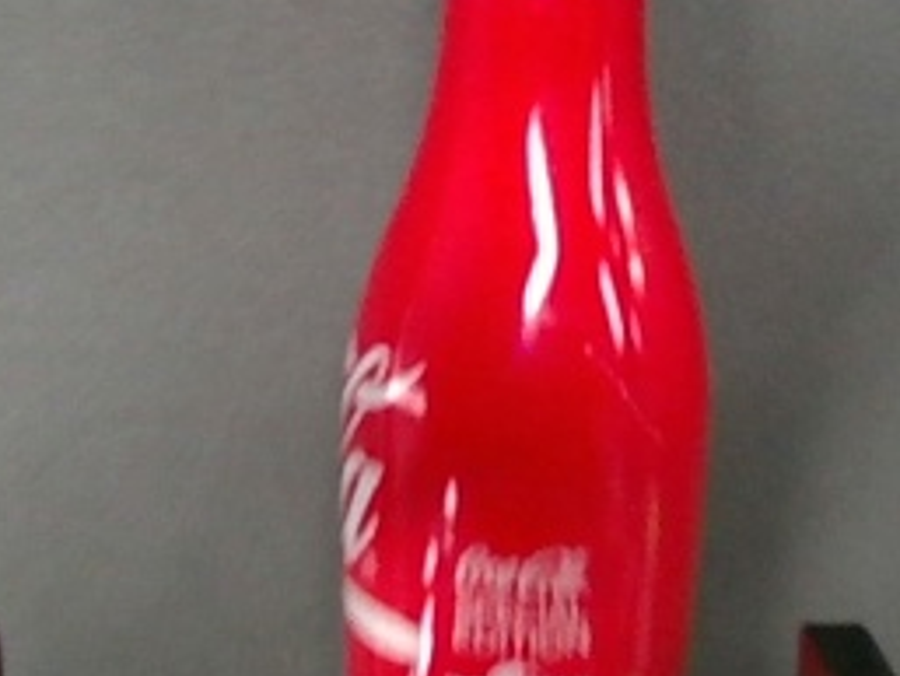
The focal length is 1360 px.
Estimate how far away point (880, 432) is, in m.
0.21
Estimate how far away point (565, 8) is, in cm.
15.8
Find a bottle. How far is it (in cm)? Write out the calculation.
Pixel: (520, 474)
Endpoints: (345, 415), (706, 420)
Size in the image = sqrt((706 - 345)^2 + (420 - 415)^2) = 361 px
Real size ≈ 4.5 cm
Depth = focal length * real size / size in the image = 1360 * 4.5 / 361 = 17.0 cm
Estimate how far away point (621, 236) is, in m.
0.16
